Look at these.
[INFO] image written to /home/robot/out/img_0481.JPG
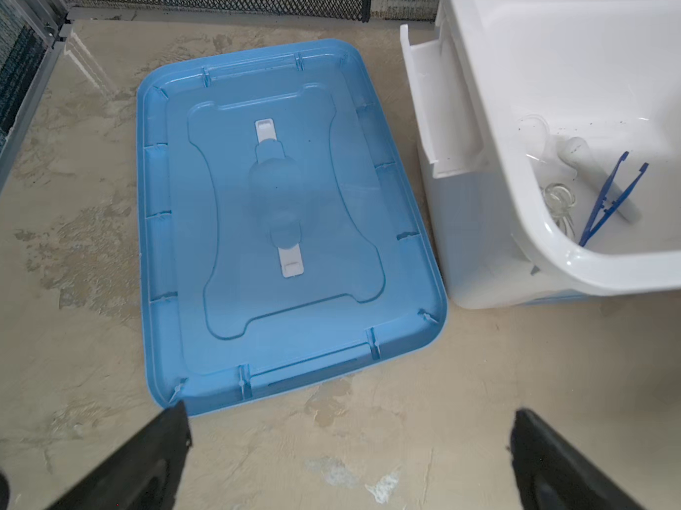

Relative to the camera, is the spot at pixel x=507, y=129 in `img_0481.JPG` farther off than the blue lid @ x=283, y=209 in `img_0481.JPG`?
No.
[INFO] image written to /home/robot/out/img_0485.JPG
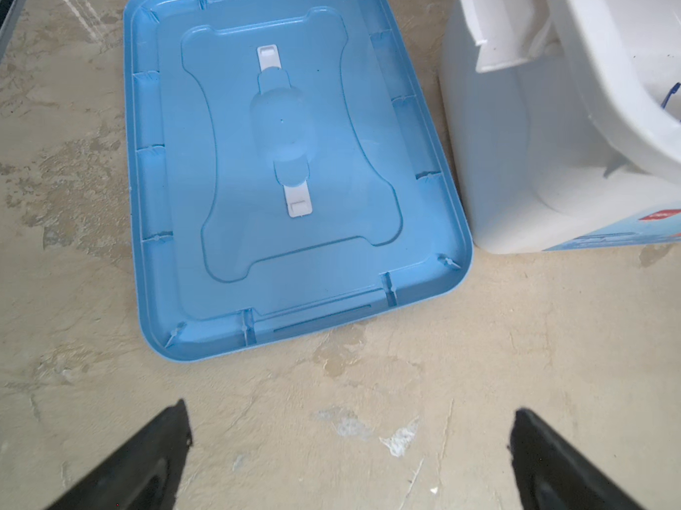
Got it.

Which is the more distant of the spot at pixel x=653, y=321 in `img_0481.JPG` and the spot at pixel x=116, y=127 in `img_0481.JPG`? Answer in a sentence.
Out of the spot at pixel x=653, y=321 in `img_0481.JPG` and the spot at pixel x=116, y=127 in `img_0481.JPG`, the one further from the camera is the spot at pixel x=116, y=127 in `img_0481.JPG`.
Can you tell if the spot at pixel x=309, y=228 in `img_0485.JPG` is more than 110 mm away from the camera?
Yes.
